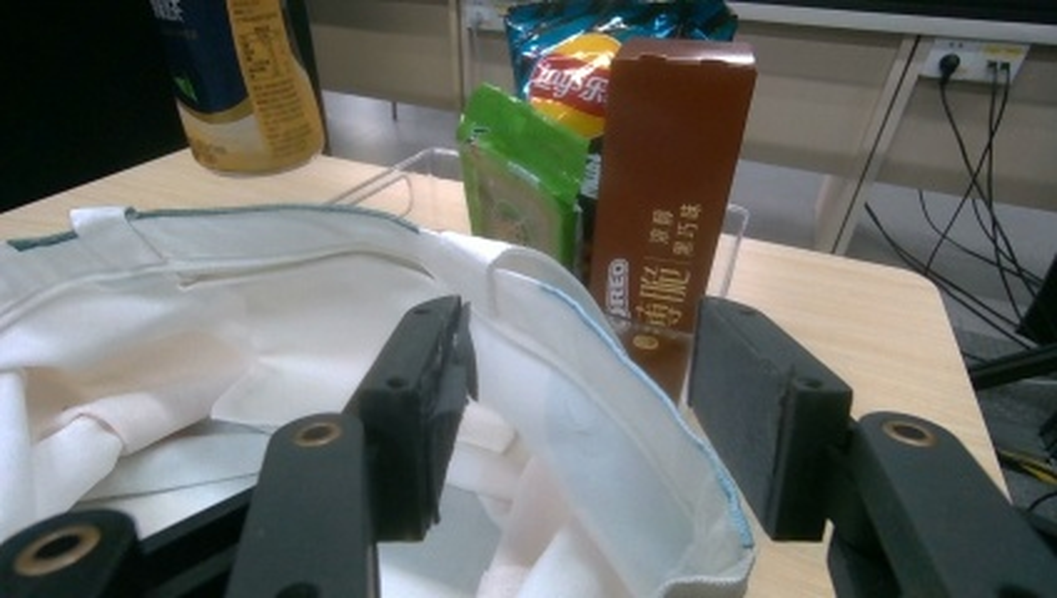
**Question:** Would the brown cardboard box make it through a 12 cm-wide passage? True or false?
**Answer:** True.

**Question:** Distance of the green packet from the lens?
**Answer:** From the viewpoint of this photo, the green packet is 26 cm away.

**Question:** Please compute the straight-line distance between the green packet at pixel column 522, row 155 and the brown cardboard box at pixel column 681, row 80.
**Answer:** Measured in 3D, the distance from the green packet at pixel column 522, row 155 to the brown cardboard box at pixel column 681, row 80 is 9 cm.

**Question:** What's the span of the brown cardboard box along its longest direction?
**Answer:** At full length, the brown cardboard box measures close to 13 cm.

**Question:** Report the depth value at the brown cardboard box.
**Answer:** The distance between the lens and the brown cardboard box is 20 cm.

